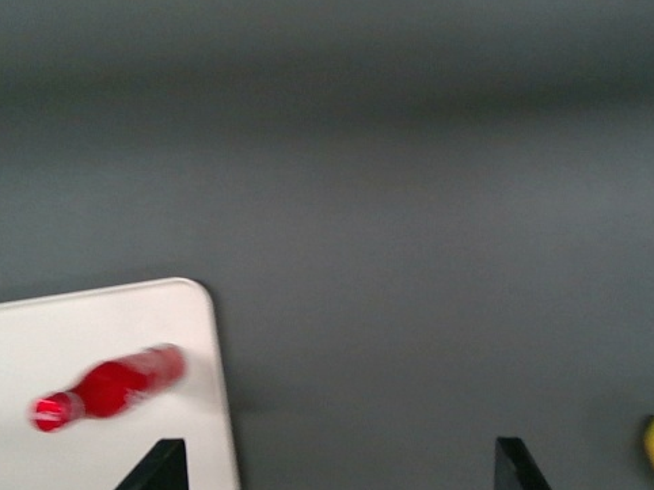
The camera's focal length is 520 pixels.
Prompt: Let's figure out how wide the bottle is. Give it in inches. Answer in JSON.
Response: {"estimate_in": 1.7}

